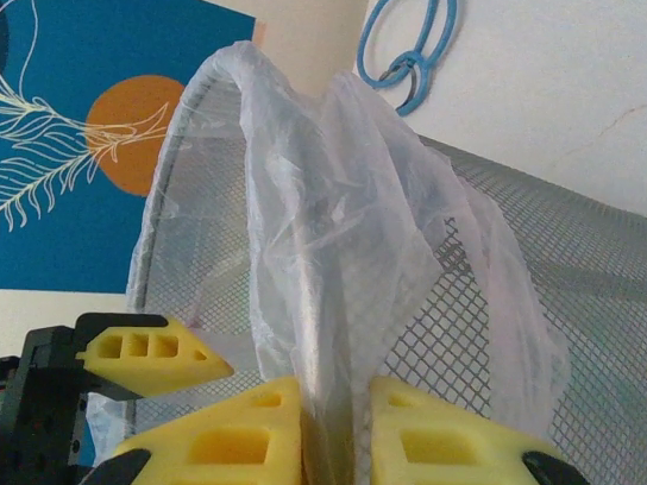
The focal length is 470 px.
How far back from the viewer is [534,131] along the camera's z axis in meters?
0.37

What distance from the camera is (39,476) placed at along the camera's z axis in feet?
0.64

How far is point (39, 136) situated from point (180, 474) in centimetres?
62.3

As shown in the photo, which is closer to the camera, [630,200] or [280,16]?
[630,200]

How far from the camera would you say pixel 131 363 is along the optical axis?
206mm

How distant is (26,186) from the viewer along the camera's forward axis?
0.58 meters

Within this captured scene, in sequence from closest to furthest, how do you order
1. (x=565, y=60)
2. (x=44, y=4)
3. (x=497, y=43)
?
(x=565, y=60) < (x=497, y=43) < (x=44, y=4)

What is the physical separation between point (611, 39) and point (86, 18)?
1.811 ft

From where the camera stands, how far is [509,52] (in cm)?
40.3

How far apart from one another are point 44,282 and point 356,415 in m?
0.66

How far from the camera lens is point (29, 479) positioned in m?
0.19

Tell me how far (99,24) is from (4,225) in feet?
0.90

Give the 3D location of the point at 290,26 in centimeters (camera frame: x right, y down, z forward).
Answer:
(-4.7, -30.8, 65.8)

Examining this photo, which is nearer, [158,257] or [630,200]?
[158,257]

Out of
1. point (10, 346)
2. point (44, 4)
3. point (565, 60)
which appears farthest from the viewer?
point (10, 346)

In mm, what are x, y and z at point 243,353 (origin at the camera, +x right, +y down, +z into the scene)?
(-43, 60, 253)

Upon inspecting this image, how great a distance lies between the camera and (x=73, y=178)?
594 mm

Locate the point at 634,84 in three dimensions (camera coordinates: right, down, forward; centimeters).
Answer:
(21.0, -10.6, 30.7)

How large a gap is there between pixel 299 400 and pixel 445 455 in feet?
0.08

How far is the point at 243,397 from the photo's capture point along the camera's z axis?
8.1 centimetres

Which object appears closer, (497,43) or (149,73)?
(497,43)

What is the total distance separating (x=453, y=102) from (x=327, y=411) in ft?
1.44

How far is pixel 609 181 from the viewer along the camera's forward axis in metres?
0.32
